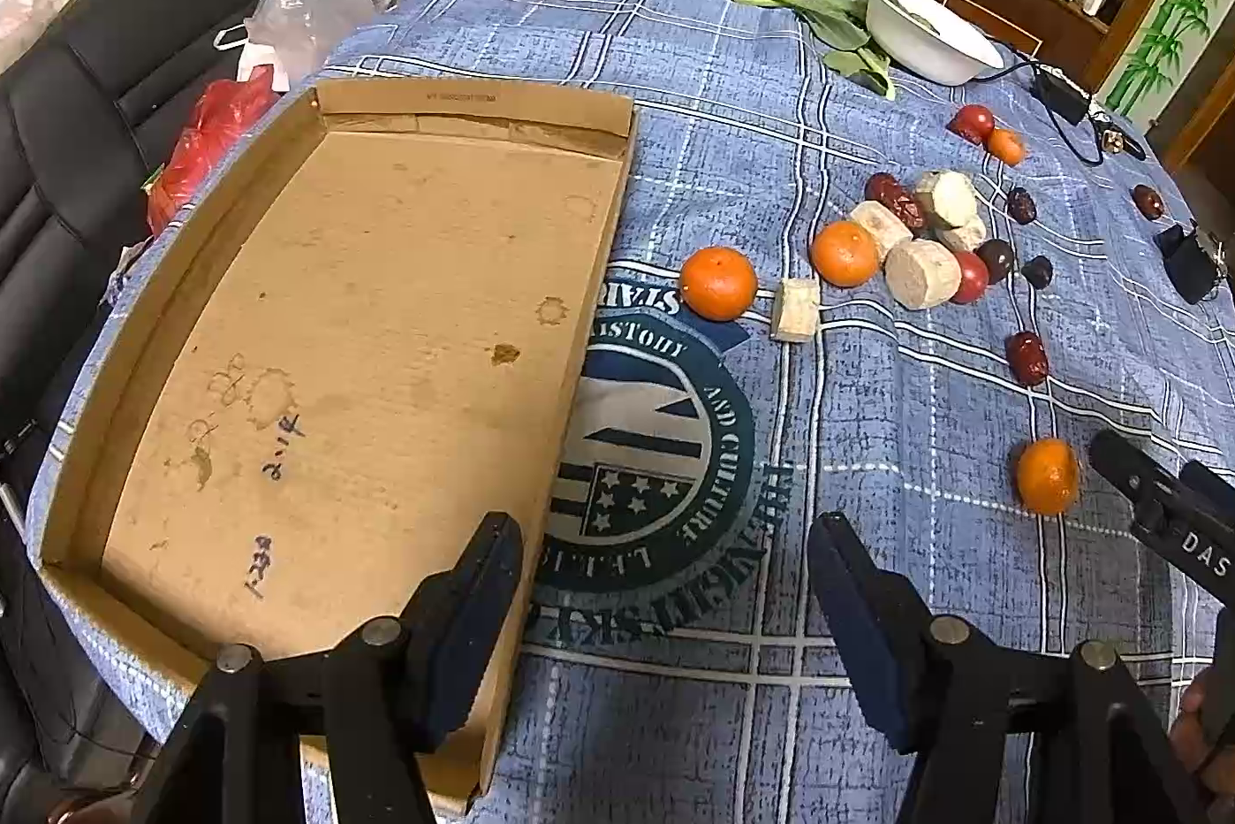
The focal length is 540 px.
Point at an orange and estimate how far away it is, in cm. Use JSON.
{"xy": [719, 278], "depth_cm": 22.4}
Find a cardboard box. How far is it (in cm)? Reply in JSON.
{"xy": [341, 370], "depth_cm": 19.5}
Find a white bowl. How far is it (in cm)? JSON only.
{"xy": [950, 56], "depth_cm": 35.5}
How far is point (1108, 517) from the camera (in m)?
0.218
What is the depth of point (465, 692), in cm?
7.2
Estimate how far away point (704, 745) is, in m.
0.156
